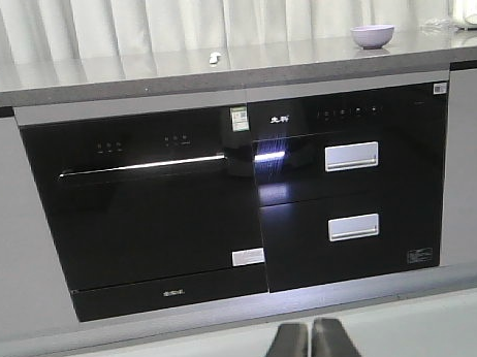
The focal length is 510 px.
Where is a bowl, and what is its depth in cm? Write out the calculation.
Pixel: (371, 36)
Opposite edges: (353, 37), (390, 37)
Span in pixels = 390 − 353 = 37 px
Actual span ≈ 10.7 cm
Distance = focal length × actual span ÷ span in pixels = 510 × 10.7 ÷ 37 = 147.5 cm
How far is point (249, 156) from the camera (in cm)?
144.5
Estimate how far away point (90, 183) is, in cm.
138.2
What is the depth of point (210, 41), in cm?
188.2
